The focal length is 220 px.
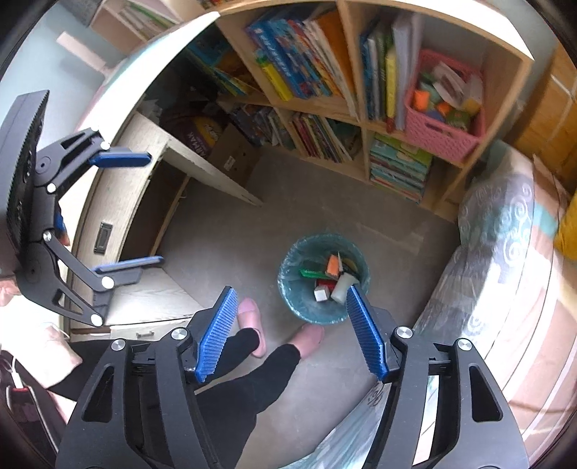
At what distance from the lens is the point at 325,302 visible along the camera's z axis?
2.289ft

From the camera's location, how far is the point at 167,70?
54.6 cm

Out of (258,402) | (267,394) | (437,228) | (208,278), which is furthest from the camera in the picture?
(208,278)

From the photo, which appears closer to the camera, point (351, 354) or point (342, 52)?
point (342, 52)

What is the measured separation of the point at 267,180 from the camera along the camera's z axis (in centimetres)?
96.7

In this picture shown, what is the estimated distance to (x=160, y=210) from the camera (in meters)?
0.98

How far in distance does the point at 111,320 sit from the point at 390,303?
0.94 metres

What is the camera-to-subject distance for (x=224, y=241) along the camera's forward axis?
97.3 centimetres

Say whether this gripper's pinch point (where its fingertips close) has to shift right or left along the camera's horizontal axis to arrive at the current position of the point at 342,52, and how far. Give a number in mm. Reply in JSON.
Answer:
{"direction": "right", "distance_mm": 100}

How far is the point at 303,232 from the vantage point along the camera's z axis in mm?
876

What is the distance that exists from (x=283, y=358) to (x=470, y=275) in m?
0.60

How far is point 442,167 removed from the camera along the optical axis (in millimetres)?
667

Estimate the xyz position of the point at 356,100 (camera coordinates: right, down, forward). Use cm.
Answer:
(14.5, -30.3, 41.5)

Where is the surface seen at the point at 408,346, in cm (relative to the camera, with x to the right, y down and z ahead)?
(4.3, 4.1, 6.5)

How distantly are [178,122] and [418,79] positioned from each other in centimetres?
80.6

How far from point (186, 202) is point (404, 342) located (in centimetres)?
120.0

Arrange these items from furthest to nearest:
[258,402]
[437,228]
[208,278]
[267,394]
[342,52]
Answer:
[208,278]
[437,228]
[267,394]
[258,402]
[342,52]

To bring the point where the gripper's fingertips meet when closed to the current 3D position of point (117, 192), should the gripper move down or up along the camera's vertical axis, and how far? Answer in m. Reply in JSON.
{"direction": "up", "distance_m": 0.131}

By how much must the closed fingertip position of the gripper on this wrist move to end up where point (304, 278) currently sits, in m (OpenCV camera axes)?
(0.042, 0.100, 0.563)

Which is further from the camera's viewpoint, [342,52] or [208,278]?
[208,278]

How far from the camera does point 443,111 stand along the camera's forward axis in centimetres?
35.5

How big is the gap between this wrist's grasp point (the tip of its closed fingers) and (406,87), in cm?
43.7

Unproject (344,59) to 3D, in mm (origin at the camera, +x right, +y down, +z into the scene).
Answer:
(107, -352, 330)

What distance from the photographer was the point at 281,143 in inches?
35.40

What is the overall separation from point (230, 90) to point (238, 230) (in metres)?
0.58

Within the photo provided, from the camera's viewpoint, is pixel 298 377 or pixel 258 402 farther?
pixel 298 377

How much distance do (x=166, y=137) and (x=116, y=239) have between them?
0.27 meters
